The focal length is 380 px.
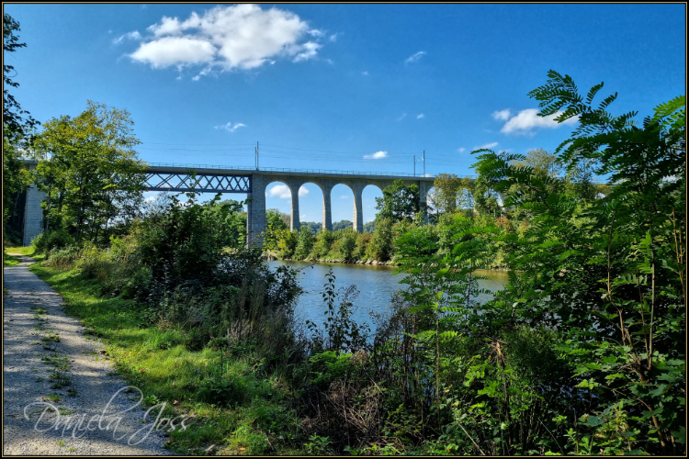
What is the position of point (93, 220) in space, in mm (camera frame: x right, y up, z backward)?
(-11660, 405, -17812)

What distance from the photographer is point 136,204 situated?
17750 mm

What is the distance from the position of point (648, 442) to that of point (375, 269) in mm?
32886

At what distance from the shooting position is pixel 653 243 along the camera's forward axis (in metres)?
2.21

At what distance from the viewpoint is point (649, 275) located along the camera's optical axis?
2.46 m

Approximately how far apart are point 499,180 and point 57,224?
109 feet

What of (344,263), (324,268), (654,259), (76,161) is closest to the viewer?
(654,259)

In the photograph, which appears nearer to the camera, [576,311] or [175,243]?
[576,311]

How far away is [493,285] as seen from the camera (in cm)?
1516

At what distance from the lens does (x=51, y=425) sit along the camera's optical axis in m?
3.44

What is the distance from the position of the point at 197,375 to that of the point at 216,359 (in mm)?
511

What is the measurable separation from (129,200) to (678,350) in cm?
1998

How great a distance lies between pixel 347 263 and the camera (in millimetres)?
45344

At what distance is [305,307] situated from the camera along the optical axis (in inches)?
469

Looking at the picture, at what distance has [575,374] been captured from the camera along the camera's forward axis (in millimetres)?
2686

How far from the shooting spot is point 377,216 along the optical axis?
56.1 metres

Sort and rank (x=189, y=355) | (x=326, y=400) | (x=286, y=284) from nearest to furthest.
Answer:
(x=326, y=400) < (x=189, y=355) < (x=286, y=284)

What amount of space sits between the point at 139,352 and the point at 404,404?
3.97 metres

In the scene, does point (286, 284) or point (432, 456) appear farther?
point (286, 284)

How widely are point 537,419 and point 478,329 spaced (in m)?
0.81

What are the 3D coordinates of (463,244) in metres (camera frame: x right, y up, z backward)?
(1.02, -0.13, -3.29)

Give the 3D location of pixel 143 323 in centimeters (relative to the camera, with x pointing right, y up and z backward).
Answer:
(-362, -170, -691)

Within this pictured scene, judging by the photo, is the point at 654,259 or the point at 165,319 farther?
the point at 165,319
